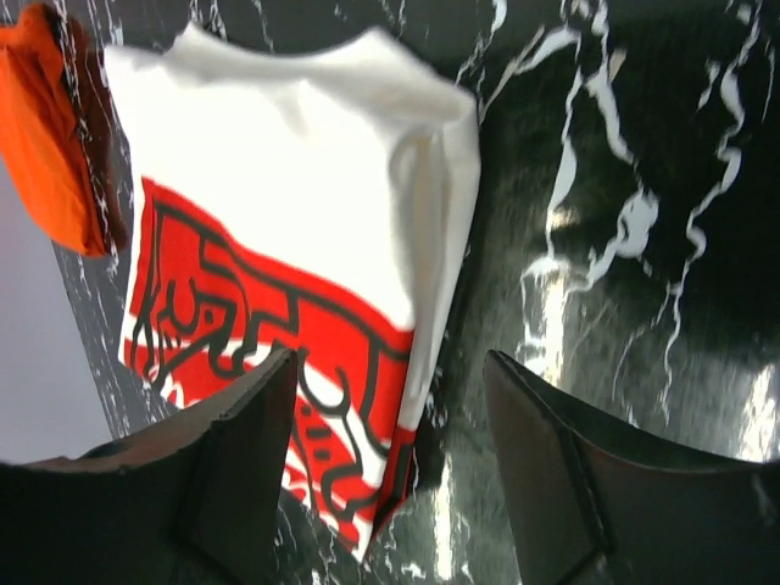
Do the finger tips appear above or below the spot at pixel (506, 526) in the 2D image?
above

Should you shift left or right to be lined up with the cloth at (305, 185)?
left

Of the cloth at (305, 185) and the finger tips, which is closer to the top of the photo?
the cloth at (305, 185)

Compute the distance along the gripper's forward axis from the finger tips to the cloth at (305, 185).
88 mm

